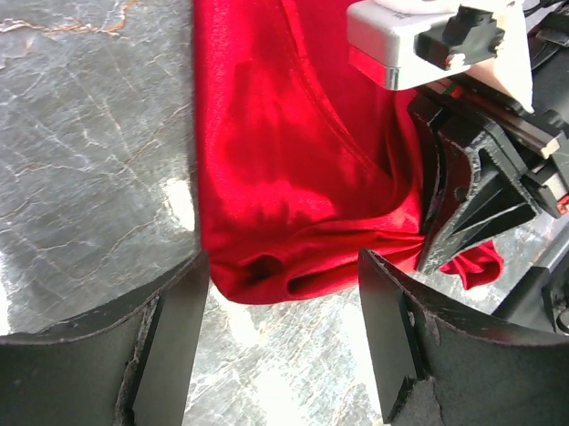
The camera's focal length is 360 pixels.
**Give me the range from the camera to pixel (406,144). I need it in meters.**
Approx. 0.210 m.

**Would you say pixel (89,123) is behind pixel (207,218), depth-wise, from the camera's view? Yes or no?**
No.

**What's the depth to pixel (183,137) in meters?**
Approx. 0.164 m.

**Give me the range from the camera to pixel (54,113). I need it in meters.**
Approx. 0.136 m.

**Pixel (510,252) closer than 0.1 m to the lens? Yes or no?**
No.

**Could you tell me how far apart pixel (510,252) and pixel (89,123) really are in meters?**
Approx. 0.368 m.

**So how far away from us is pixel (184,199) in this picture in meters?**
Approx. 0.166 m.

